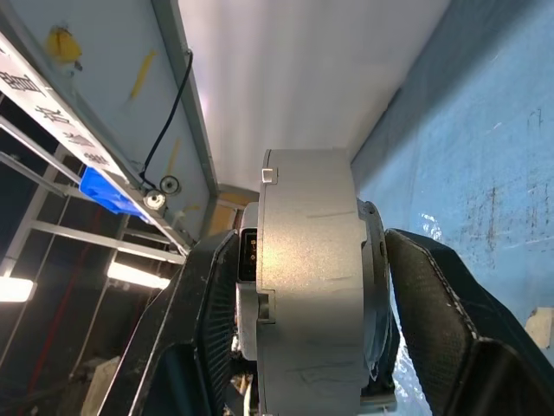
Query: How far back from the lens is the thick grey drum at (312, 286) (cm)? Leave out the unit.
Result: 8.3
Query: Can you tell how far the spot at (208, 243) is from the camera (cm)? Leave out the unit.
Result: 8.8
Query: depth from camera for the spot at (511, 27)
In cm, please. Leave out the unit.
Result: 32.8
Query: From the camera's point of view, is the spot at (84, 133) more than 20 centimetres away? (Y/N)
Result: Y
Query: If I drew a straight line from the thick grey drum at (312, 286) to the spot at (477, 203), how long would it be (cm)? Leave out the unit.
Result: 29.3
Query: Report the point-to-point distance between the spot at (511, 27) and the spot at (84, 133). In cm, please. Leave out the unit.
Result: 44.7
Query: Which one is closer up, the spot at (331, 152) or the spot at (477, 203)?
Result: spot at (331, 152)
